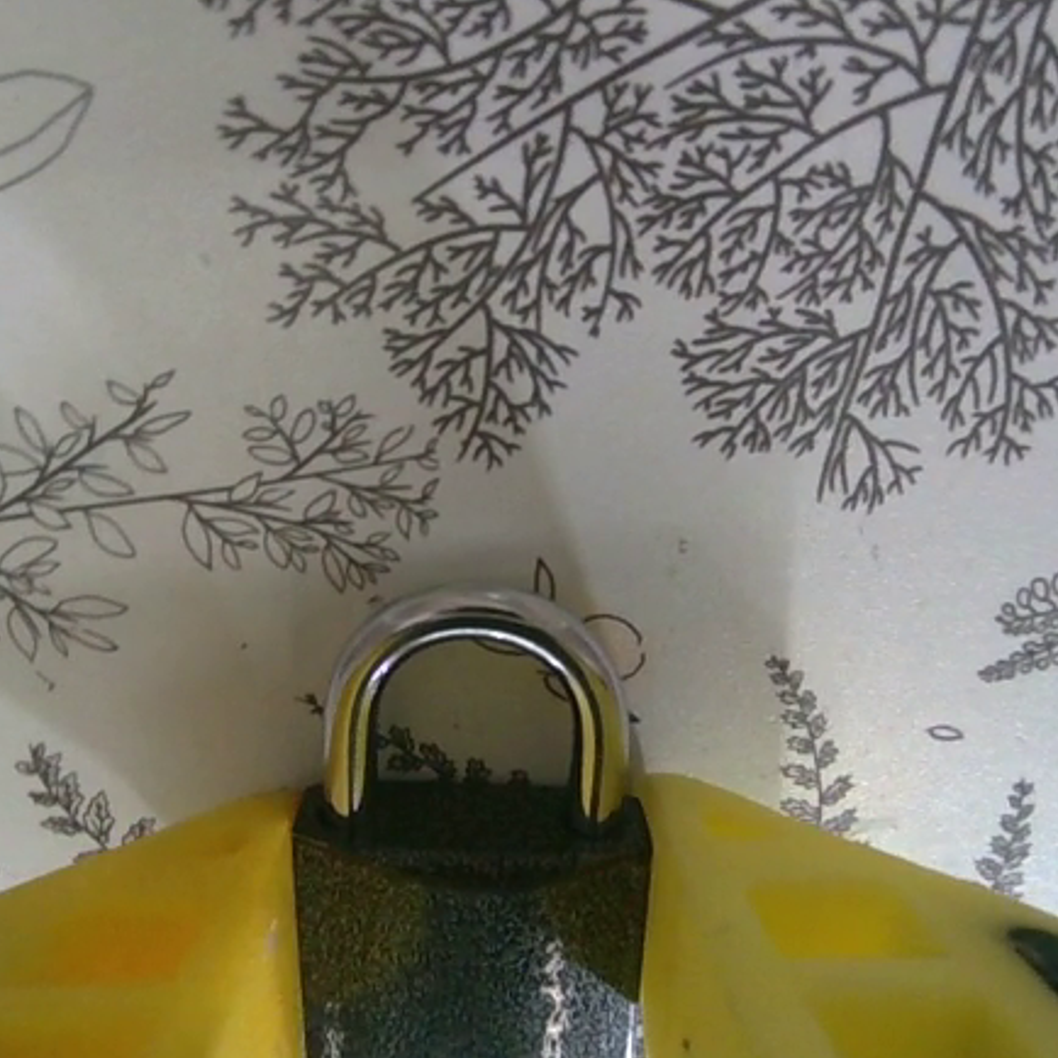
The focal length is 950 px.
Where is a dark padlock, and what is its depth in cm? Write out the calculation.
Location: (474, 912)
Opposite edges: (293, 830), (647, 830)
Size in pixels = 647 − 293 = 354 px
True size ≈ 3.1 cm
Distance = focal length × true size ÷ size in pixels = 950 × 3.1 ÷ 354 = 8.3 cm
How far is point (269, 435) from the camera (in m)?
0.08
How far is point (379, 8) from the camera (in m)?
0.07
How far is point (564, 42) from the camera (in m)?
0.07
